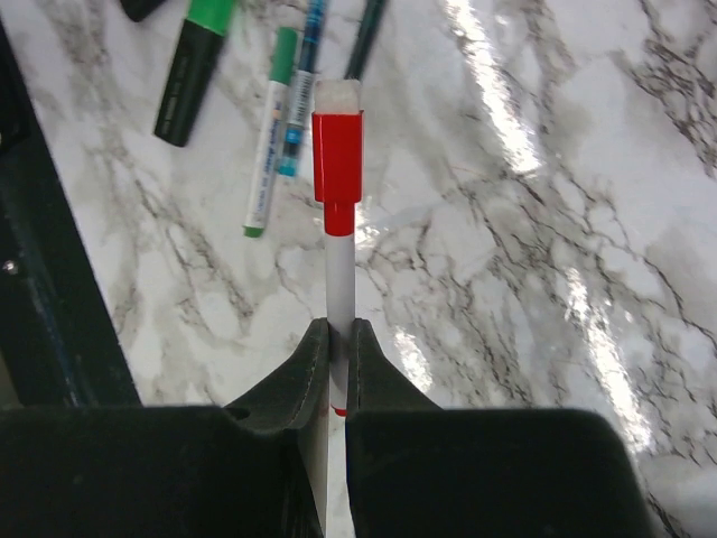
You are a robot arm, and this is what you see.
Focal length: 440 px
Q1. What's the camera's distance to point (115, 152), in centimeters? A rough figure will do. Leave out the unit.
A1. 31

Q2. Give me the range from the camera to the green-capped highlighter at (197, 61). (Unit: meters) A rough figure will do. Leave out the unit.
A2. 0.26

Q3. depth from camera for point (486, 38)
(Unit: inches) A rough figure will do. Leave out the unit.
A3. 9

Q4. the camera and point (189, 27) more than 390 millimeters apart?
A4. No.

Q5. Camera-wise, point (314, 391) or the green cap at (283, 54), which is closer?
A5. point (314, 391)

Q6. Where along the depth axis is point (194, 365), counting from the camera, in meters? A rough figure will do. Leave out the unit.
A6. 0.30

